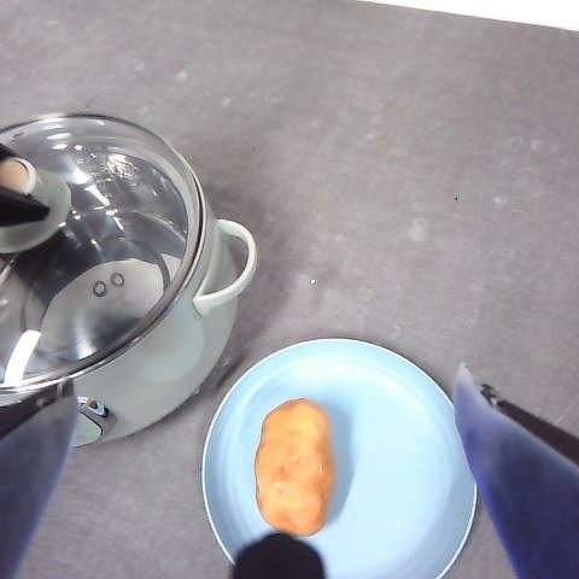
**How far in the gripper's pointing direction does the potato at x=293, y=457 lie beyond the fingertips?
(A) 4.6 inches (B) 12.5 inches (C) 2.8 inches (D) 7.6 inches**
D

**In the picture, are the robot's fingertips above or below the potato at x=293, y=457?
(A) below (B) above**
B

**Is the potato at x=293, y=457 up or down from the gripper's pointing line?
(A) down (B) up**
A

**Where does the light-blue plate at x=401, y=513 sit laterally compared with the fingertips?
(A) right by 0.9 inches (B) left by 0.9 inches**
A

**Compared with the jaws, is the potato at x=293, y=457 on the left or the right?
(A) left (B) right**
B

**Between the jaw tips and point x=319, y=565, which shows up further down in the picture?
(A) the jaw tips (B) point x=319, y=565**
B

